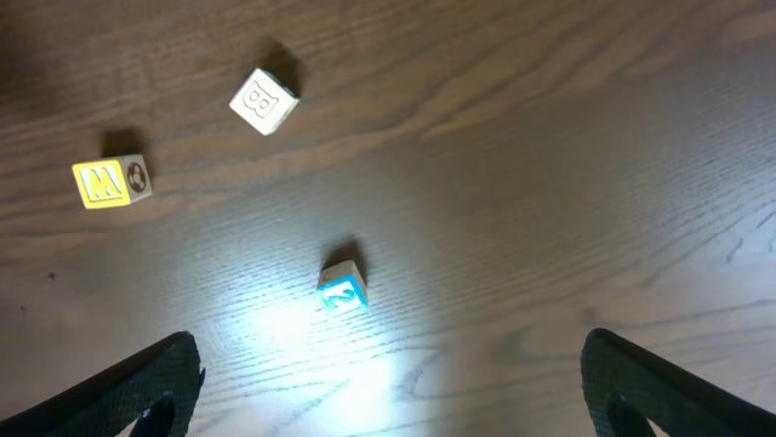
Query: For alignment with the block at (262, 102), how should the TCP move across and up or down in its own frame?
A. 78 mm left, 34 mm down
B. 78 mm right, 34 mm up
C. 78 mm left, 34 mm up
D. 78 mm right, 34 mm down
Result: C
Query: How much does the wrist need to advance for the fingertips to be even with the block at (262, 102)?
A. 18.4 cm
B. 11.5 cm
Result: A
